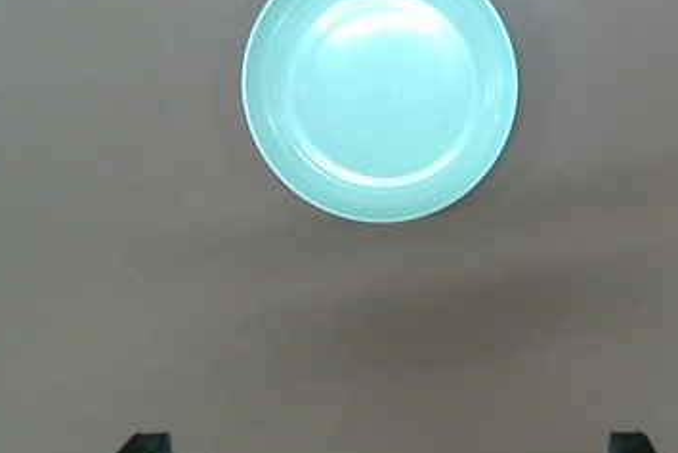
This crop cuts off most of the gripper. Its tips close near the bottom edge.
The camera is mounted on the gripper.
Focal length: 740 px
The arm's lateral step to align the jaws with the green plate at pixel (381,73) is 33 mm left.
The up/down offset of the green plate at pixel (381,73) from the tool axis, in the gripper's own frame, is 98 mm up.
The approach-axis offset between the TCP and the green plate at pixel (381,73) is 392 mm.
